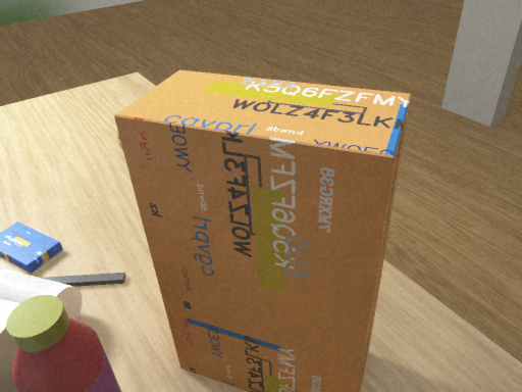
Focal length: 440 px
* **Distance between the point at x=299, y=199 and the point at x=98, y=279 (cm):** 29.8
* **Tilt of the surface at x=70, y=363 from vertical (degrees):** 26
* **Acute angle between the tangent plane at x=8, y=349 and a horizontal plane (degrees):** 90
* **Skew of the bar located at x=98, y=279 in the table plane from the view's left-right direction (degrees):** 2
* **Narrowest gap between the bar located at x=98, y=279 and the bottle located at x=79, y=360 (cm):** 11.7
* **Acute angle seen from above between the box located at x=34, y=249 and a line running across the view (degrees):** 31
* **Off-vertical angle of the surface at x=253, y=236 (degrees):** 0
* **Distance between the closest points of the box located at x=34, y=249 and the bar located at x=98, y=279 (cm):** 1.6
